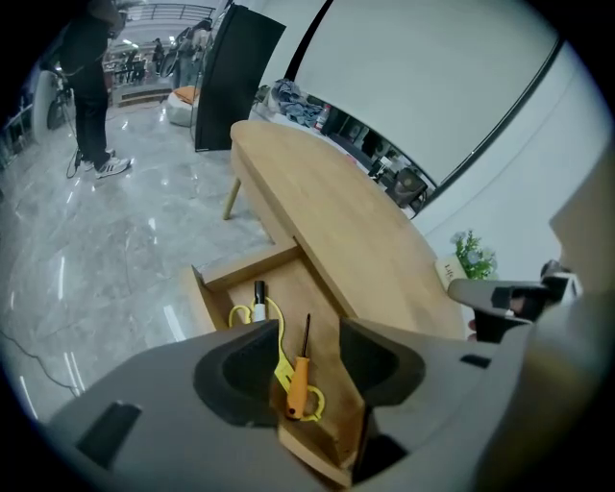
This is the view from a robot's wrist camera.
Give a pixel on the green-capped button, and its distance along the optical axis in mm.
no green-capped button in this image

Point to the drawer.
(241, 270)

For the log: distance between point (223, 279) and point (382, 312) in mm? Digits only.
228

Compare point (177, 223) with point (335, 126): which one is closer to the camera?
point (177, 223)

